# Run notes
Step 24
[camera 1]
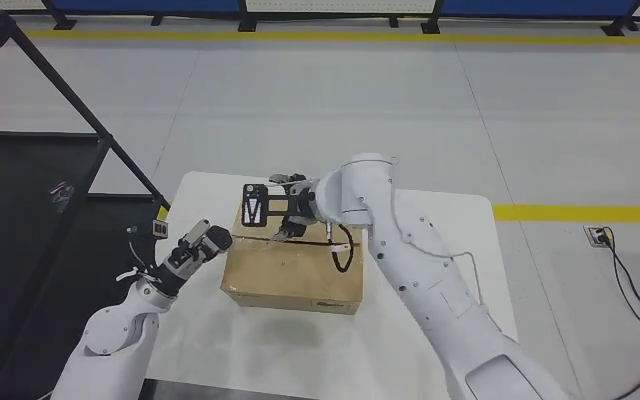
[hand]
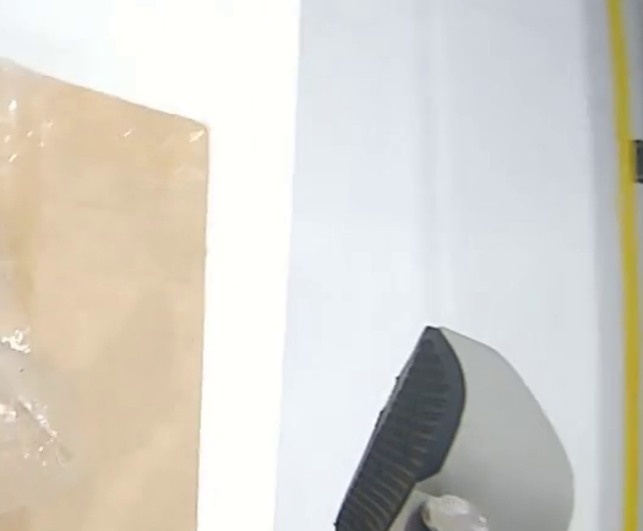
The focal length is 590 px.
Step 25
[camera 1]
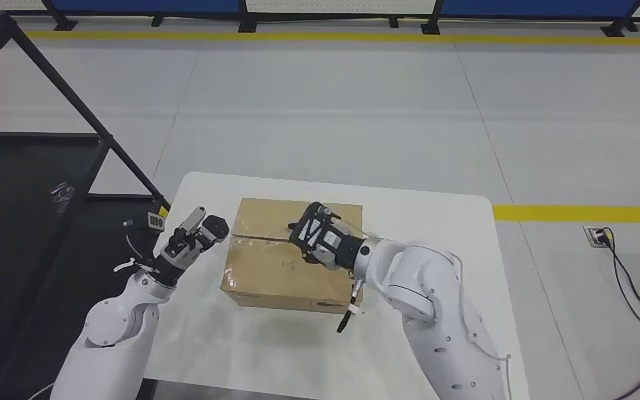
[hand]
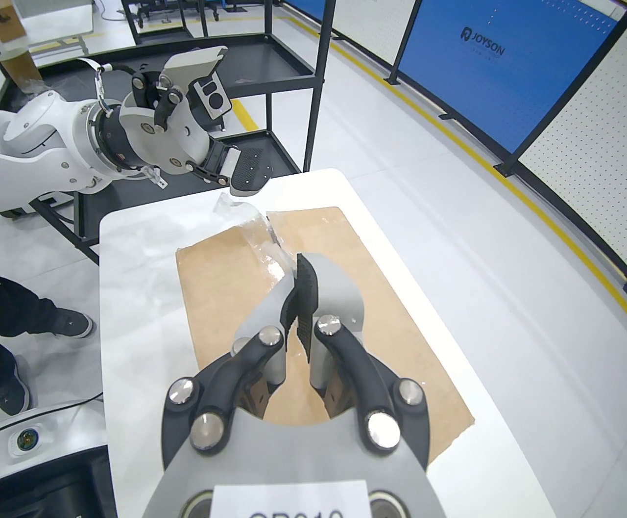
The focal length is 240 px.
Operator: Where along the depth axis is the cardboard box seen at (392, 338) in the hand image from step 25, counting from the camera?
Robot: 0.25 meters
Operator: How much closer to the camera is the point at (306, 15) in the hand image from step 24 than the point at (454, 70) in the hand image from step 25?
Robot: 0.39 meters
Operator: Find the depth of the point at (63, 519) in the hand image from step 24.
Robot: 0.21 meters
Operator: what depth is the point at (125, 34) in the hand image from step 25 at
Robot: 2.38 meters
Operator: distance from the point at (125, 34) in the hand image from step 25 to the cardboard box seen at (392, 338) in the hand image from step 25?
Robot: 3.98 meters
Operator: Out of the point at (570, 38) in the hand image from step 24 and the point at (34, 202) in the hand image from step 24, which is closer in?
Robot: the point at (34, 202) in the hand image from step 24
